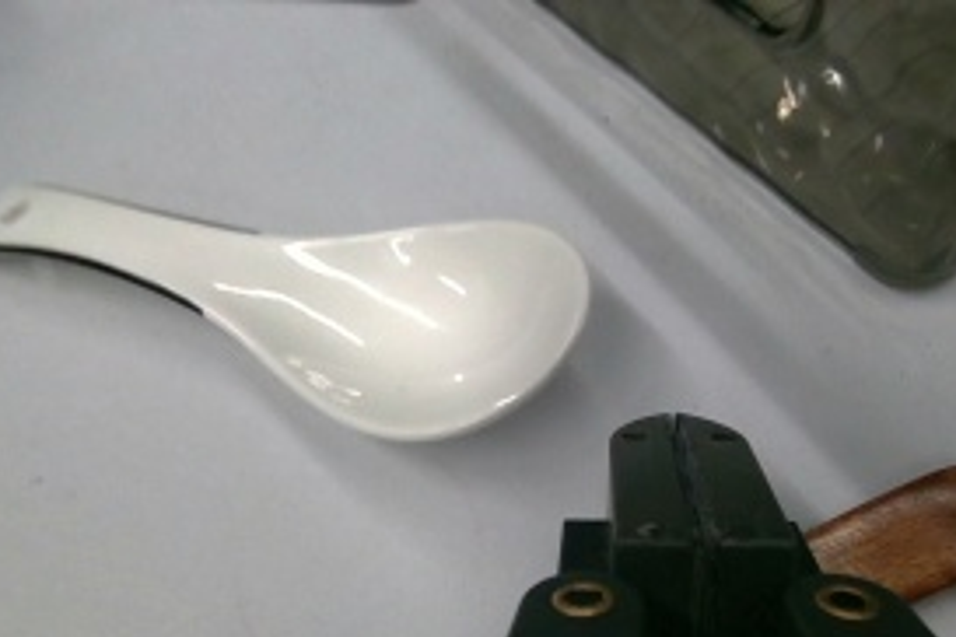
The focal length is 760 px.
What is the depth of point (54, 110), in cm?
17.2
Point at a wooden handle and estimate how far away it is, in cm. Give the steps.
Location: (922, 526)
Endpoints: (895, 492), (940, 591)
Apparent span = √((940 - 895)² + (591 - 492)²) = 109 px
Physical span ≈ 1.5 cm
Distance = focal length × physical span / apparent span = 760 × 1.5 / 109 = 10.5 cm
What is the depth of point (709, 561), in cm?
7.3
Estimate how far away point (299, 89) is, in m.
0.169
